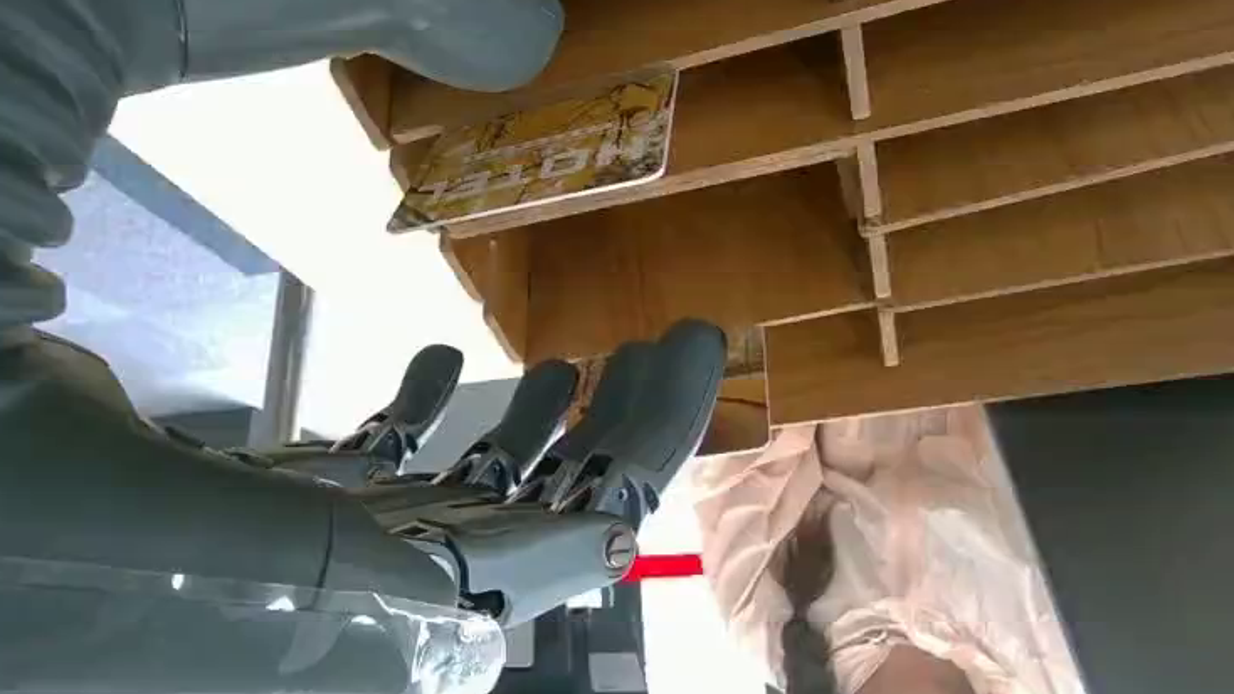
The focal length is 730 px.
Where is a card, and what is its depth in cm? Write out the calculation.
Position in the image: (540, 152)
Endpoints: (403, 196), (673, 117)
Size in the image = √((673 - 403)² + (196 - 117)²) = 281 px
Actual size ≈ 5.6 cm
Depth = focal length · actual size / size in the image = 730 · 5.6 / 281 = 14.5 cm
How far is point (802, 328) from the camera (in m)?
0.223
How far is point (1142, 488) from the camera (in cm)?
17.3
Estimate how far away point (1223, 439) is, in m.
0.173
